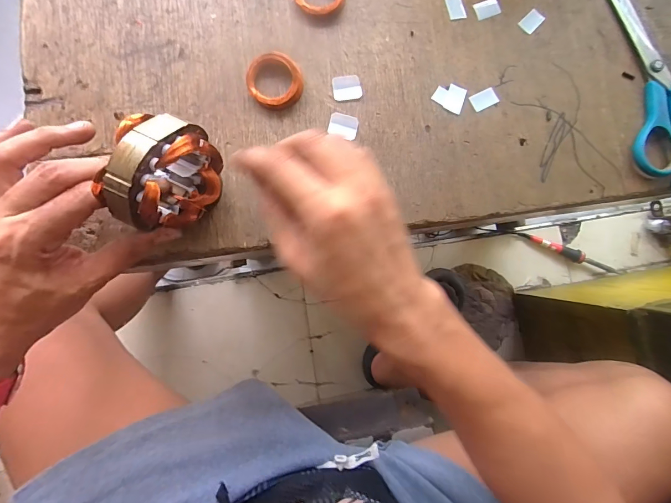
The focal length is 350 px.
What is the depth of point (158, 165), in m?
0.209
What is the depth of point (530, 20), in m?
0.333
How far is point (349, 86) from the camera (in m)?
0.305
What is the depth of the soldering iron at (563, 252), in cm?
81.4
